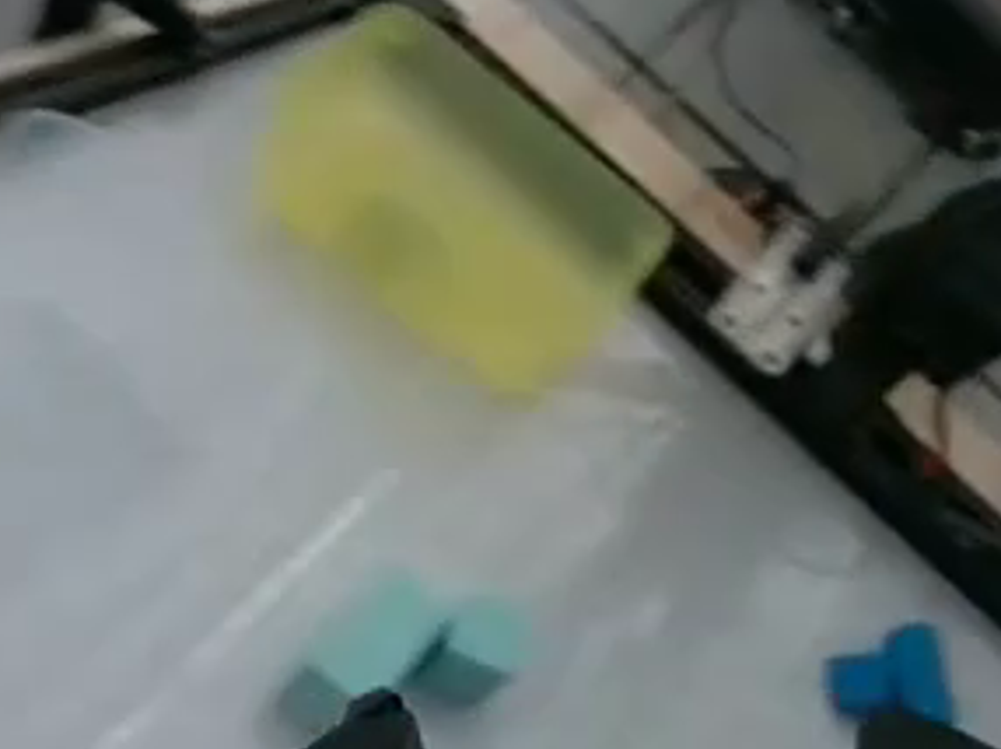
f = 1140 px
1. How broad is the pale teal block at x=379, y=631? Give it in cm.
3 centimetres
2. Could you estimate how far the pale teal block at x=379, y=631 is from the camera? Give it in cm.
41 centimetres
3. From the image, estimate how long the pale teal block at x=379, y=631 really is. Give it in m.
0.07 metres
